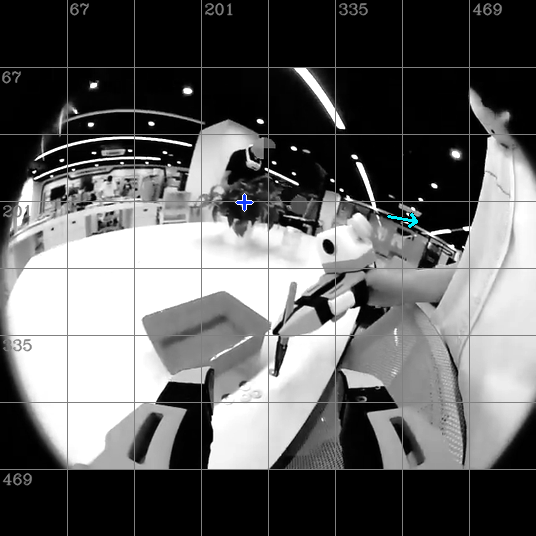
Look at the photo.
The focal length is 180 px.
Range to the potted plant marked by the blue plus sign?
around 0.610 m

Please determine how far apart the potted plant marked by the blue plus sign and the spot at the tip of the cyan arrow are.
around 5.168 m

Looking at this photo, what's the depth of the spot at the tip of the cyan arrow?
around 3.536 m

